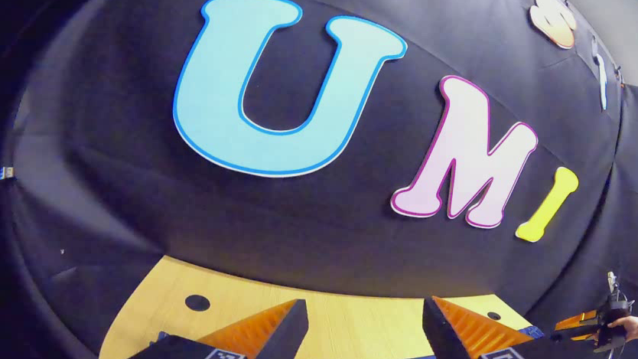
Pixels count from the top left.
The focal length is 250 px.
Q: How far away does the spot at pixel (164, 127) sit from the point where this was shot? (in cm) Number only.
A: 35.0
Q: What's the distance to the spot at pixel (160, 169) from the camera position? (in cm) Number only.
A: 37.5
Q: How much more distant than the spot at pixel (492, 48) is the spot at pixel (542, 208)? (in cm) Number only.
A: 13.1
